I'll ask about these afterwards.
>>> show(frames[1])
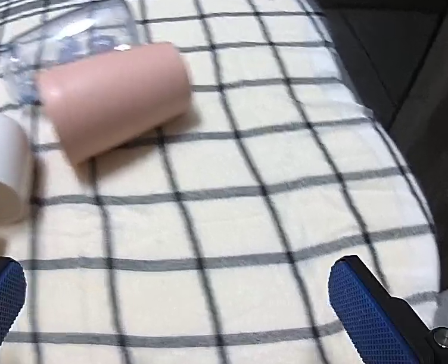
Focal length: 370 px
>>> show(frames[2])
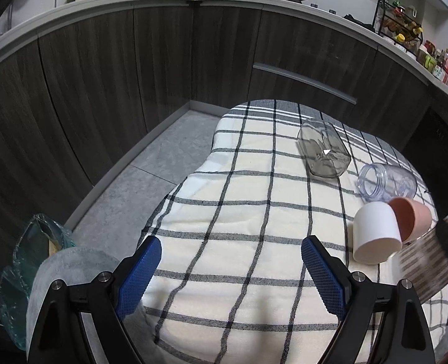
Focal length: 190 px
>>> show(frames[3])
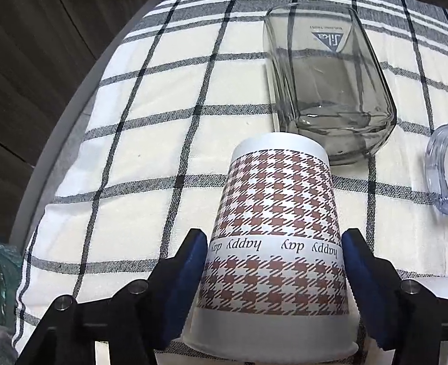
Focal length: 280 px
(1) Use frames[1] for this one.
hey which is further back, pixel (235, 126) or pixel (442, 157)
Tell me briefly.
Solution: pixel (442, 157)
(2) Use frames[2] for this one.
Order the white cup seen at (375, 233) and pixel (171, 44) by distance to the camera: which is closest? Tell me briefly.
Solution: That's the white cup seen at (375, 233).
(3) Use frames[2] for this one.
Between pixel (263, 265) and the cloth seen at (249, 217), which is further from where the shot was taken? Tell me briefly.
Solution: The cloth seen at (249, 217) lies farther out.
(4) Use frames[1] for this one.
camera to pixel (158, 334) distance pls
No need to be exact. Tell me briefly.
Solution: Close to 21 cm.
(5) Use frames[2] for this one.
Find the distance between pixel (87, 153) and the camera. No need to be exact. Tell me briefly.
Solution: Somewhere near 60 cm.
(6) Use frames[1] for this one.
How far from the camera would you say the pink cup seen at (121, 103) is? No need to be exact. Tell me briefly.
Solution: The camera is 24 cm from the pink cup seen at (121, 103).
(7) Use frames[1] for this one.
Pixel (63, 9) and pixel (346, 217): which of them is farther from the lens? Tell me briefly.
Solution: Pixel (63, 9) is more distant.
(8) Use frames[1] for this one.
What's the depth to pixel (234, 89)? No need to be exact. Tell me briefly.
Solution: The camera is 31 cm from pixel (234, 89).
